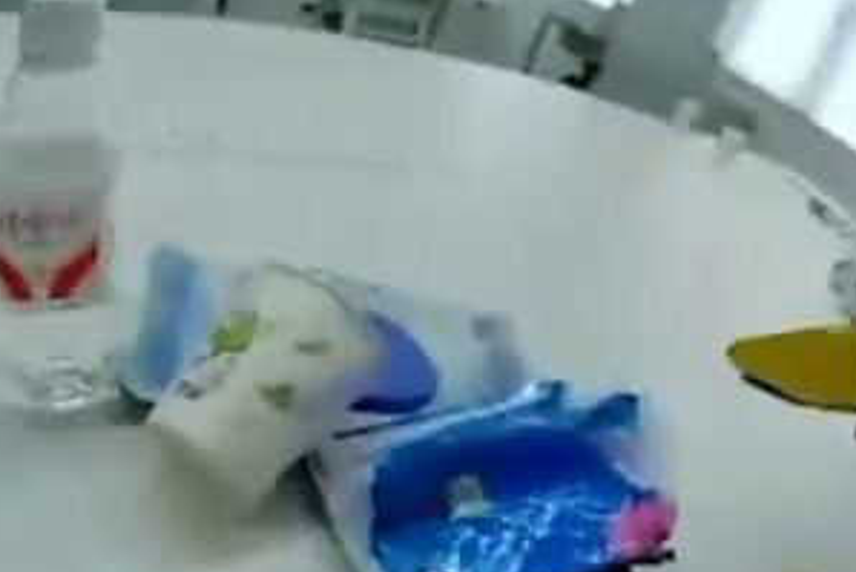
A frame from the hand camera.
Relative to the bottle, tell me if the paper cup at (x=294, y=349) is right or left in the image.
right
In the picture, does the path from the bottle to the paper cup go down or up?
down
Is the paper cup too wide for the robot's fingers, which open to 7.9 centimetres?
no
